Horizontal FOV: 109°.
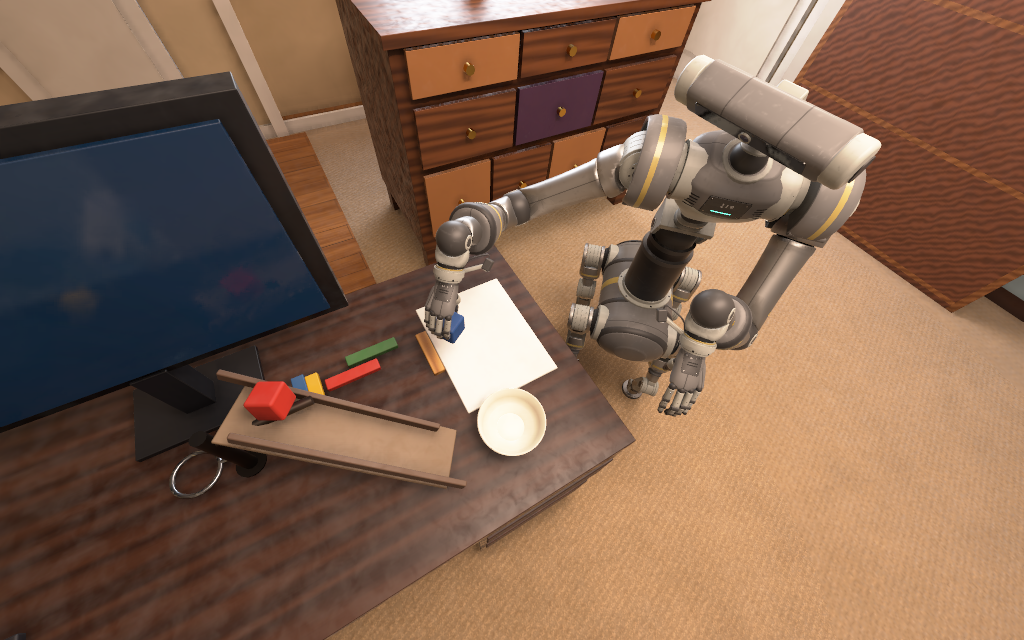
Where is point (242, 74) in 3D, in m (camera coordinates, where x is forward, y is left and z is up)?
(2.369, 1.725, 1.571)

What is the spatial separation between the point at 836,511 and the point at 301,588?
6.394 feet

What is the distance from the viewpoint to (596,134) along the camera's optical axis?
188.4 cm

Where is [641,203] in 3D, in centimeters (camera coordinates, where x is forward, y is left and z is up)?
(83.5, -29.2, 26.3)

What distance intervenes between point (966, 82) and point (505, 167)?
7.538 feet

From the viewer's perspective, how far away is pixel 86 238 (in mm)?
487

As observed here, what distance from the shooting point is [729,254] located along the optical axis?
7.641ft

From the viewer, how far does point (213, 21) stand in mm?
2132

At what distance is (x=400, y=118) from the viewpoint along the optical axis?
4.470 ft

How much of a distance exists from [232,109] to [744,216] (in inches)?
37.11

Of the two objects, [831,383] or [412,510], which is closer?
[412,510]

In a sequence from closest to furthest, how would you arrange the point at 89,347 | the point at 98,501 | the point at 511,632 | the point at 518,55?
the point at 89,347 → the point at 98,501 → the point at 511,632 → the point at 518,55

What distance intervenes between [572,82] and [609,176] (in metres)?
1.010

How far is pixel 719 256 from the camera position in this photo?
231.3cm

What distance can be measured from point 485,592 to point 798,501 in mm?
1325

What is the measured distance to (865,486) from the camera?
5.229ft

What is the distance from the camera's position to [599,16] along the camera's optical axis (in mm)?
1418

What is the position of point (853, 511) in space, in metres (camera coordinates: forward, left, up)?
(1.535, -1.416, -0.794)

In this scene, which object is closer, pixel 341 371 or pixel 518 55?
pixel 341 371

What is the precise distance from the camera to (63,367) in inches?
23.76

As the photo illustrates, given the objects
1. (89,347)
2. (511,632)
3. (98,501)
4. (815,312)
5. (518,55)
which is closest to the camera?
(89,347)

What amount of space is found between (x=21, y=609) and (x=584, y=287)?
5.437ft

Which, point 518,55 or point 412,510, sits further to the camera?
point 518,55
